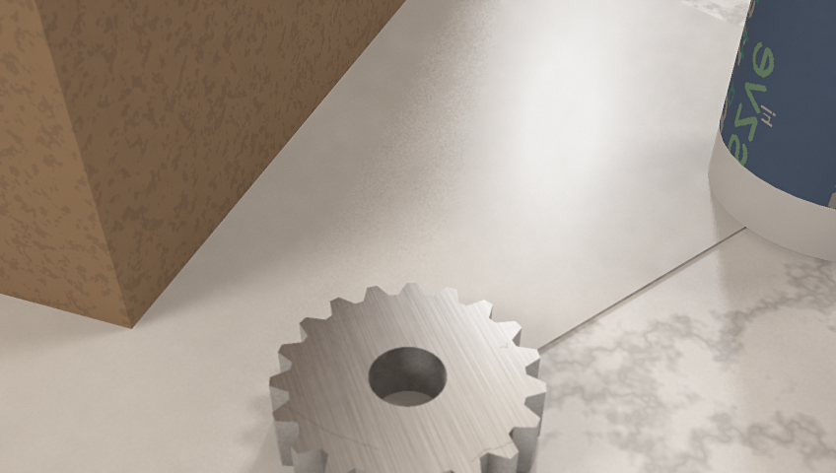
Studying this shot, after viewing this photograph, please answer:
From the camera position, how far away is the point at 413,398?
0.178m

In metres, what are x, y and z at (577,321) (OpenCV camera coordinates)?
(0.036, 0.019, 0.195)

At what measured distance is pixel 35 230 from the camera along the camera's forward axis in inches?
7.19

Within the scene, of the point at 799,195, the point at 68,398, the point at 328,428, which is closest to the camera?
the point at 328,428

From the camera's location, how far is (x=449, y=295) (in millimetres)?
183

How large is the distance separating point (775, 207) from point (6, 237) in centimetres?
17.8

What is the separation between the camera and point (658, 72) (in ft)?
0.932

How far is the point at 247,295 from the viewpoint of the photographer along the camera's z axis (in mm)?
202

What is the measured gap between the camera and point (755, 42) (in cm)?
20.4

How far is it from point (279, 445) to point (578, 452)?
5.7cm

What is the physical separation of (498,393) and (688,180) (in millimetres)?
105

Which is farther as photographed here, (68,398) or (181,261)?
(181,261)

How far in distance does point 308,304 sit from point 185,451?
1.78 inches

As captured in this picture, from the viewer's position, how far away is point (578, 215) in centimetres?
22.5

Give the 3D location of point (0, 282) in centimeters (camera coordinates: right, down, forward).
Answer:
(-9.6, 1.1, 19.9)

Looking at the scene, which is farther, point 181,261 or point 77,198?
point 181,261

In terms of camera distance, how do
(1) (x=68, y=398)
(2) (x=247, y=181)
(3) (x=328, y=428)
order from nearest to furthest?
(3) (x=328, y=428), (1) (x=68, y=398), (2) (x=247, y=181)

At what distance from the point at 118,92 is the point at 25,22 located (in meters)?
0.026

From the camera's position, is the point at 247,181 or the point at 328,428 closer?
the point at 328,428

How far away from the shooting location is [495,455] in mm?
152

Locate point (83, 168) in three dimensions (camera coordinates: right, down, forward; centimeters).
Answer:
(-6.4, -1.3, 16.6)

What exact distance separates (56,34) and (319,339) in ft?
0.242

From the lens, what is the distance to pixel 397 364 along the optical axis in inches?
6.85
